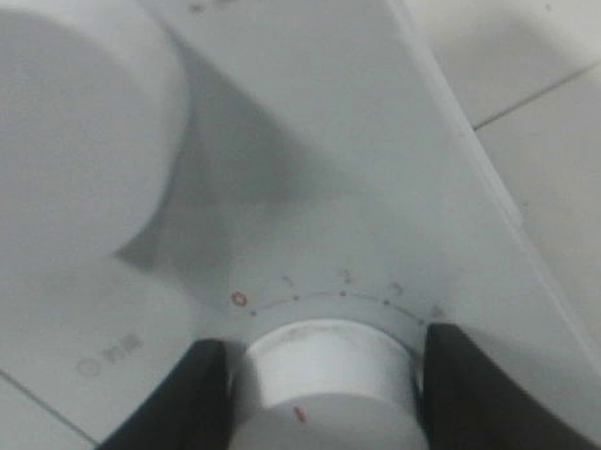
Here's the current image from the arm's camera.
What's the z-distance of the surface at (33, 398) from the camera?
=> It's about 12.4cm away.
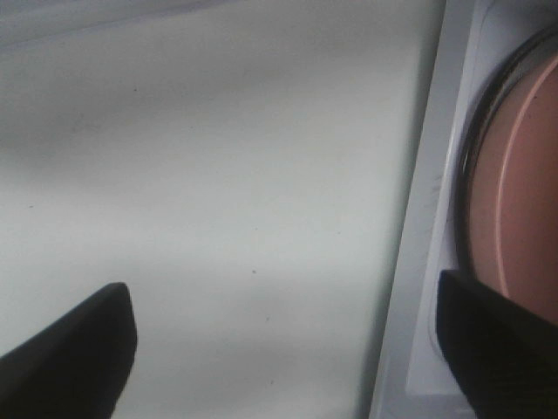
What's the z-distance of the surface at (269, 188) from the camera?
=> It's about 27.2cm away.
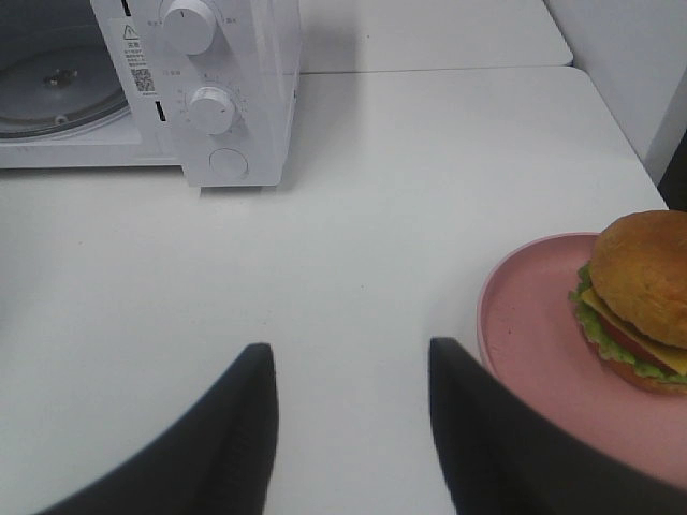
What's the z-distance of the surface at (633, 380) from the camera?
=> It's about 37.5cm away.
